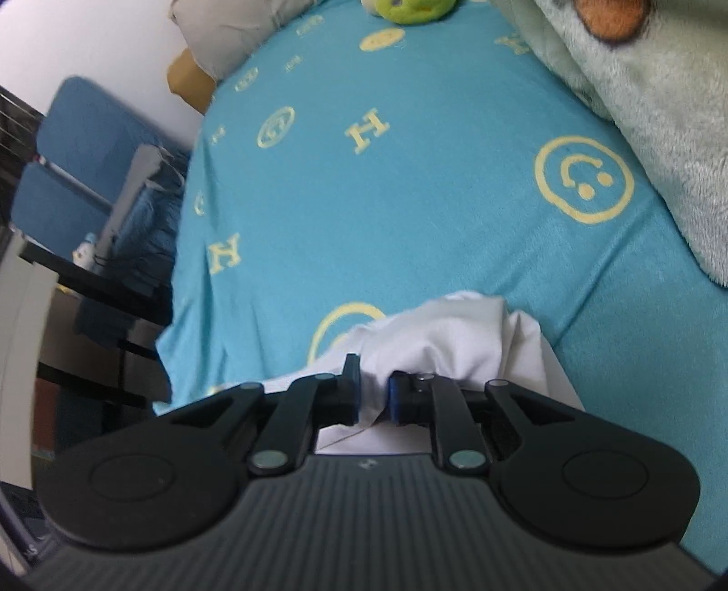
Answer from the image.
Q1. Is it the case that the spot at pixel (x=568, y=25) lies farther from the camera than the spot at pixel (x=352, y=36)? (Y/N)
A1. N

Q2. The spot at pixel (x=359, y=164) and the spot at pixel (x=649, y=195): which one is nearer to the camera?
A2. the spot at pixel (x=649, y=195)

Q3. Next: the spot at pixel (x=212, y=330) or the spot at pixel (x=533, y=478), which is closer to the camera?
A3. the spot at pixel (x=533, y=478)

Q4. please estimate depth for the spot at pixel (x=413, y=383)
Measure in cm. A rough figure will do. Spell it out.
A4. eleven centimetres

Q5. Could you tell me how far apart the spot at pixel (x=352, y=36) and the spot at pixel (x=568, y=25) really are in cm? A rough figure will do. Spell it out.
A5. forty-six centimetres

